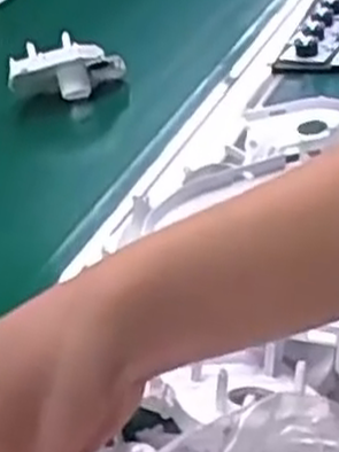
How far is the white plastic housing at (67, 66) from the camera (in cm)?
81.2
